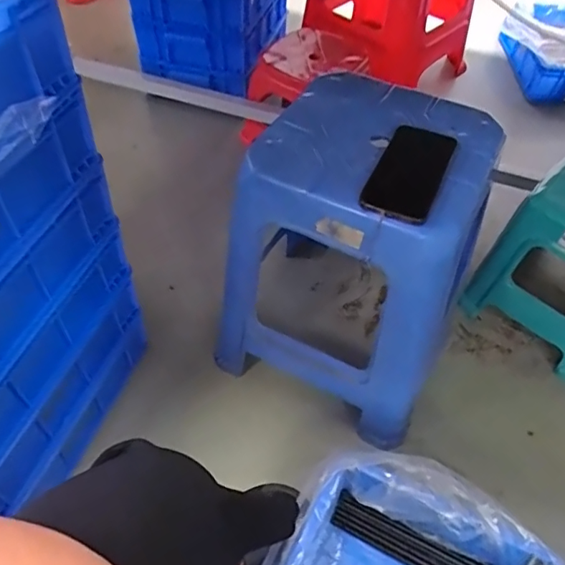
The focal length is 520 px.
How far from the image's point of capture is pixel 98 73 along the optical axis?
1.214m

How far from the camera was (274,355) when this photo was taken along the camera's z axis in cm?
78.4

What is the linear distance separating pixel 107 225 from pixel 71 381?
0.728 ft

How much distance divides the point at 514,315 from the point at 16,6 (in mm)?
864

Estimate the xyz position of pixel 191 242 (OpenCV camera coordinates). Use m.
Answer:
(-0.178, -0.078, 1.018)

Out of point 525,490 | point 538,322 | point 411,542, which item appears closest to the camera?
point 411,542

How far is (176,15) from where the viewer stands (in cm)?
113.1

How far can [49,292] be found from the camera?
1.999 feet

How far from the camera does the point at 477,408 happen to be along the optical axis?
88.4 cm

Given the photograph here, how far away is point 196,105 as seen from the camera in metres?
1.181

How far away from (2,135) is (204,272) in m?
0.581

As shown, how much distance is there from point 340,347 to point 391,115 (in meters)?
0.496

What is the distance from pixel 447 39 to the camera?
4.347 ft

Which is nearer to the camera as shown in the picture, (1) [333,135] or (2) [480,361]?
(1) [333,135]

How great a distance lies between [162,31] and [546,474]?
116.3cm

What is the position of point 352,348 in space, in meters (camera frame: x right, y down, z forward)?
(0.136, 0.129, 1.009)

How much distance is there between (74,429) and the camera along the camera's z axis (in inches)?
29.85

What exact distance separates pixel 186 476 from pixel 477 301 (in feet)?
2.428

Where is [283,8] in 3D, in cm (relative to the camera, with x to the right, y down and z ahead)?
(0.3, -72.9, 138.2)

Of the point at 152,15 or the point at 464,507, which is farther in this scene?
the point at 152,15

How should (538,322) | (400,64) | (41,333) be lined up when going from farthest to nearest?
(400,64)
(538,322)
(41,333)

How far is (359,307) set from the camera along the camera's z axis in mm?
998

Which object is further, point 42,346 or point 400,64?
point 400,64
